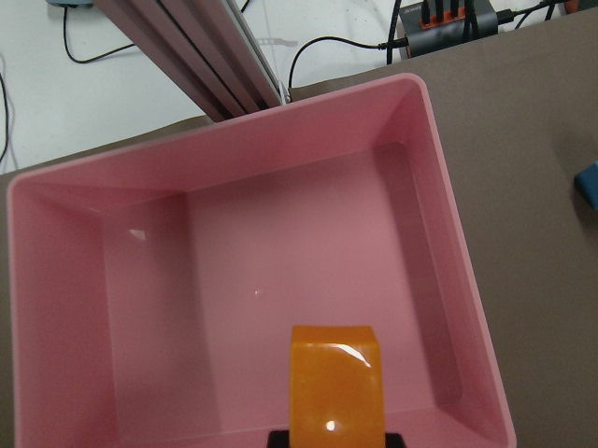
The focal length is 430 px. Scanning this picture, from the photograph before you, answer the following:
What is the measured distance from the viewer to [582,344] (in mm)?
325

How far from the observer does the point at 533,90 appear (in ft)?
1.195

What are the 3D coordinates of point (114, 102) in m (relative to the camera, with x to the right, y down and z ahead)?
(-0.249, -0.162, 0.580)

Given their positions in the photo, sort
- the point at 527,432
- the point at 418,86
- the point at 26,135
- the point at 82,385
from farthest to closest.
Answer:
the point at 26,135
the point at 82,385
the point at 527,432
the point at 418,86

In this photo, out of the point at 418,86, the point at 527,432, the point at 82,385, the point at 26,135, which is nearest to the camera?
the point at 418,86

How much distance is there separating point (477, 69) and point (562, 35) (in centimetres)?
7.5

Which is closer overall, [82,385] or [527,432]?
[527,432]

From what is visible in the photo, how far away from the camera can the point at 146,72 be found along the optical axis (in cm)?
57.8

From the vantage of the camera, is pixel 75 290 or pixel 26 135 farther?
pixel 26 135

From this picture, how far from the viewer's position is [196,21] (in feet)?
0.835

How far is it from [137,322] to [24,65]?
463mm

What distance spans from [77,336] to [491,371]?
322mm

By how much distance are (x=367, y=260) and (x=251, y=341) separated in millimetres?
122

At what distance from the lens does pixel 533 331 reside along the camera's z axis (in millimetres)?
334

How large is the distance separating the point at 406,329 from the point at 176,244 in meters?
0.221

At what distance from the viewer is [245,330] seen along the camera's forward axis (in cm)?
37.8

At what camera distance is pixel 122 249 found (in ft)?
1.366

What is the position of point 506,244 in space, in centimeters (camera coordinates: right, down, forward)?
(16.7, 1.7, 34.8)

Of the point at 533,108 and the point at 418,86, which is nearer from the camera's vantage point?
the point at 418,86

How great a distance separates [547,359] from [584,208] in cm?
12.2

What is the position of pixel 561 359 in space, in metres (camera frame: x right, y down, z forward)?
(0.198, 0.104, 0.327)

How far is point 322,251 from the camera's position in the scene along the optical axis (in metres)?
0.376

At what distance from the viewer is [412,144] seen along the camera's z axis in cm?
35.3
